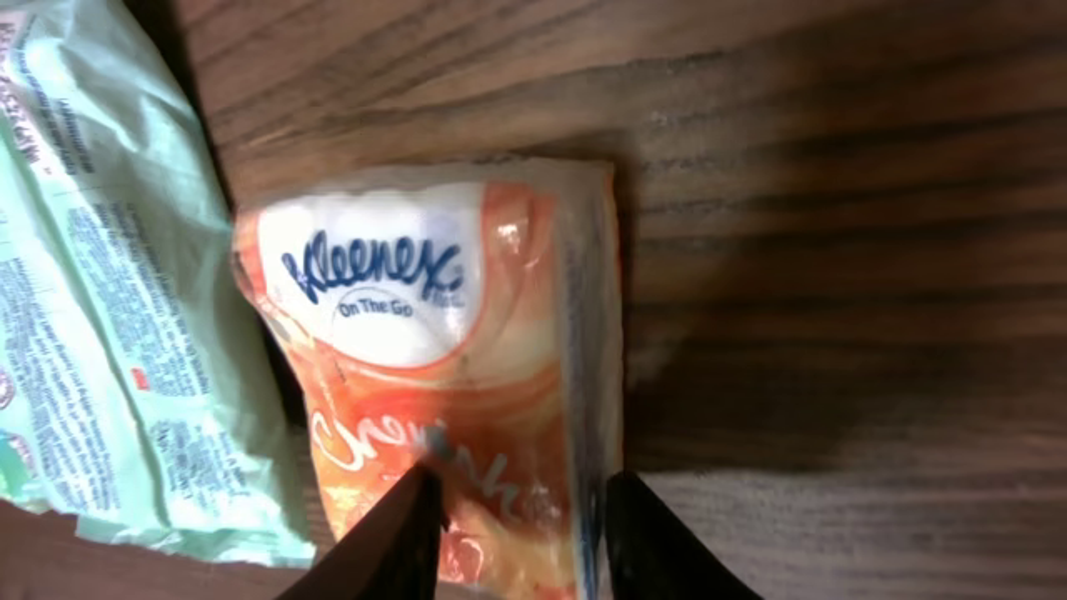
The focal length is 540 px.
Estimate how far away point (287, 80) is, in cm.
9.8
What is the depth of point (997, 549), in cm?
8.3
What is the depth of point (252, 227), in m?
0.082
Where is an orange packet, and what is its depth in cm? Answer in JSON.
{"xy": [427, 274], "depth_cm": 7.2}
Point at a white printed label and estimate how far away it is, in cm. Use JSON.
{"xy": [372, 257], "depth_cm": 7.4}
